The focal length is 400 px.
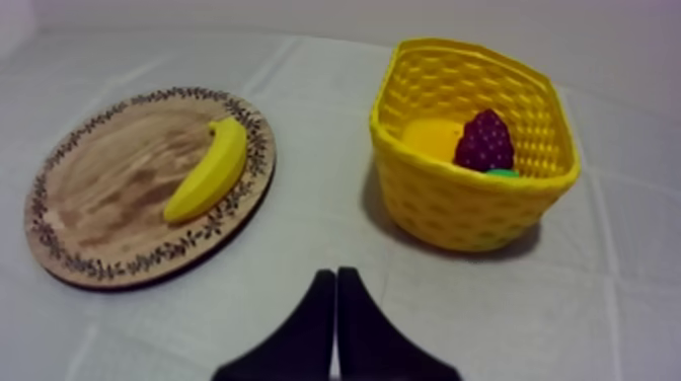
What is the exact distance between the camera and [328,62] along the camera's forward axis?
56.7 centimetres

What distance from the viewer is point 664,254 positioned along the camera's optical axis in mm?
342

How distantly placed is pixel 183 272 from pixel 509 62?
39.5 centimetres

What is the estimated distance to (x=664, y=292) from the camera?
30.8 centimetres

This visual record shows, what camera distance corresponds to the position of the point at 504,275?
324 millimetres

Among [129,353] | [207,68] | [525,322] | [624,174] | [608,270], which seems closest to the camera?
[129,353]

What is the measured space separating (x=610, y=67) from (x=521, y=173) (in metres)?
0.357

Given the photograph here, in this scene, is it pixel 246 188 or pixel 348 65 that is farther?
pixel 348 65

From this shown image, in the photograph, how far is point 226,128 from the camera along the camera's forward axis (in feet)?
1.248

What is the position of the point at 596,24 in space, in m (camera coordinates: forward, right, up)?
(0.506, 0.395, 0.270)

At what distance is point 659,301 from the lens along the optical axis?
0.987ft

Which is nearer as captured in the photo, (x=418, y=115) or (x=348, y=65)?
(x=418, y=115)

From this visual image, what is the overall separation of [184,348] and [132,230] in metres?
0.133

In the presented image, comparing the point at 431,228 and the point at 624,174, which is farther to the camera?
the point at 624,174

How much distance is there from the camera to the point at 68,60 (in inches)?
23.02

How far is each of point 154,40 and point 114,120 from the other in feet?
0.874

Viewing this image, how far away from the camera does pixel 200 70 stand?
1.776ft

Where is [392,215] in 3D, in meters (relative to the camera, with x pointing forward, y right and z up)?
(0.349, 0.036, -0.021)

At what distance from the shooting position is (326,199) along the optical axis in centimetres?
37.5

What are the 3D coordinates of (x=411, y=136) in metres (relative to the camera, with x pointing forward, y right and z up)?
(0.442, 0.068, 0.063)

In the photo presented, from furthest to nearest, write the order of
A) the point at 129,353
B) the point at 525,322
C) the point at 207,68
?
the point at 207,68 > the point at 525,322 > the point at 129,353

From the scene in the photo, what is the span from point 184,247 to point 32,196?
0.744 ft

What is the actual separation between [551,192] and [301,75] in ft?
1.259
